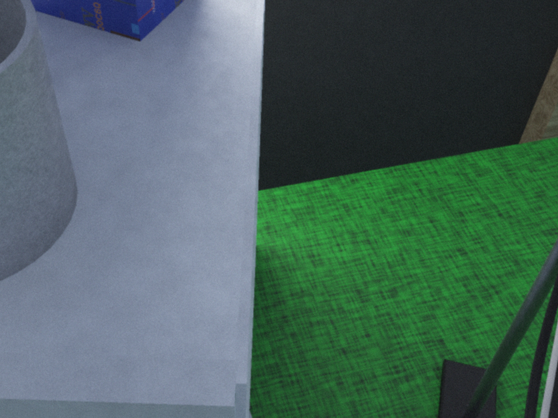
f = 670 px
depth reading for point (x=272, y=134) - 48.9 inches
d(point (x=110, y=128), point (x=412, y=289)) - 22.7 inches
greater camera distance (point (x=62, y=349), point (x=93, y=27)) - Point (x=93, y=27)
